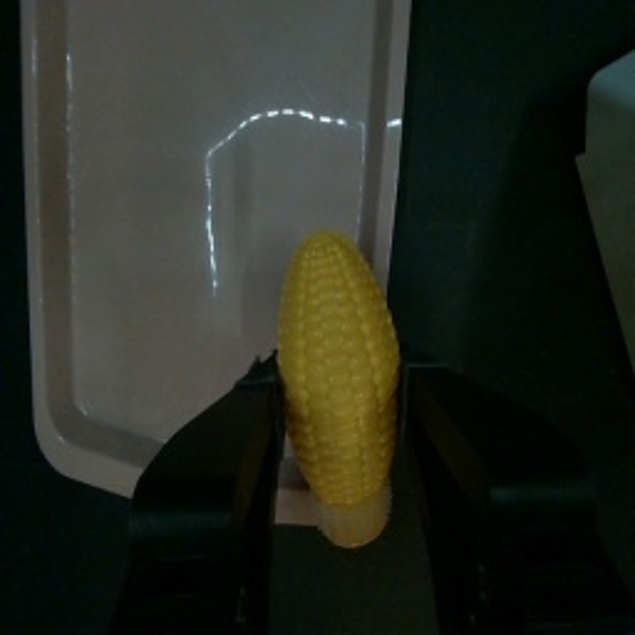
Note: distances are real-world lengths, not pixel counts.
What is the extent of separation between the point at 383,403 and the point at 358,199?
0.227ft

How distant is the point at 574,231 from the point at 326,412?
11.3cm

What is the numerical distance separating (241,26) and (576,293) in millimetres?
155

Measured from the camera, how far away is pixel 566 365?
0.504ft

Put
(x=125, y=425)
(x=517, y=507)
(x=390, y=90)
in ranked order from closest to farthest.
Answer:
(x=517, y=507)
(x=390, y=90)
(x=125, y=425)

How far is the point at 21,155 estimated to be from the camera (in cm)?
17.7

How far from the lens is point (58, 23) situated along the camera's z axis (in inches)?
6.37

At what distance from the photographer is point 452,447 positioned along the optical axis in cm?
8.8

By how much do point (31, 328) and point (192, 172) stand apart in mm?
87

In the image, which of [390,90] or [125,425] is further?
[125,425]

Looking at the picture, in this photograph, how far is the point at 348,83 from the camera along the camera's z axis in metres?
0.152

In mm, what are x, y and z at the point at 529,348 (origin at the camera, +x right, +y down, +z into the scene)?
(85, 9, 155)

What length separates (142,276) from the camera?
0.173 m

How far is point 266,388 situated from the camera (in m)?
0.109

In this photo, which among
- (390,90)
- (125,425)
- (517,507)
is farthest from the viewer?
(125,425)

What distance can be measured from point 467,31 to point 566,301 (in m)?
0.087

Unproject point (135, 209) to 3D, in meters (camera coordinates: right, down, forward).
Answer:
(-0.080, -0.036, 0.171)

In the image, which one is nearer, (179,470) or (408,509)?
(179,470)

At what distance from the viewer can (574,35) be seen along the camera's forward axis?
141 mm

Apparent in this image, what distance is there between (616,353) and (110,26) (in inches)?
9.05

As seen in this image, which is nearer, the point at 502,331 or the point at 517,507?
the point at 517,507

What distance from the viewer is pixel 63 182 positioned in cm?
16.9

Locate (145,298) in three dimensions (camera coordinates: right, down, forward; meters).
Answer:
(-0.077, -0.007, 0.174)
